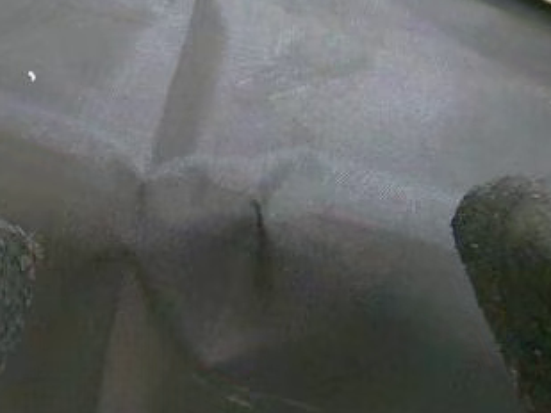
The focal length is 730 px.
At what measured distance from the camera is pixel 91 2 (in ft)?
0.676

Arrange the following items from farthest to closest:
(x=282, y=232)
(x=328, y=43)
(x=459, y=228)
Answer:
(x=328, y=43), (x=282, y=232), (x=459, y=228)

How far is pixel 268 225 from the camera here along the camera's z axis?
172 millimetres

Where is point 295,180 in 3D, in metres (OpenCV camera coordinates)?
(0.004, -0.006, 0.177)

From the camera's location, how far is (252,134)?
18.5 cm

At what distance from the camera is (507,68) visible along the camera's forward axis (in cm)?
22.9

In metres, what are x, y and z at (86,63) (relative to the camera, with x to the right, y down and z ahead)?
(-0.051, -0.039, 0.189)

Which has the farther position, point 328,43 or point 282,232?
point 328,43

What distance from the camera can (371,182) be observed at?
0.181 metres

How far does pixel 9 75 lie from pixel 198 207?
6.0cm

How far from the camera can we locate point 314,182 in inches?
7.01

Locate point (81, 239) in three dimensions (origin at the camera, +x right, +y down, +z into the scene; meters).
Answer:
(-0.047, 0.008, 0.173)

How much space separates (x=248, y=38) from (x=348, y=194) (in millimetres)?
62

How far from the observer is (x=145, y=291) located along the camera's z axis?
18.0cm

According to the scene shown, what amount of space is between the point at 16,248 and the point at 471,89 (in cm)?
16.0

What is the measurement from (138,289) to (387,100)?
87 mm

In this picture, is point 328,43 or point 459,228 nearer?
point 459,228

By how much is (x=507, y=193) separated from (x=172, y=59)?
0.404ft

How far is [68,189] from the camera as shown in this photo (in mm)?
170

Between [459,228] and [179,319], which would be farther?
[179,319]

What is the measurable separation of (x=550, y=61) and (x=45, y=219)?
0.540 ft

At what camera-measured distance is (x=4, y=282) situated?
86 mm

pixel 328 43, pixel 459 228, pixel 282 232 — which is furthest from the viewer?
pixel 328 43
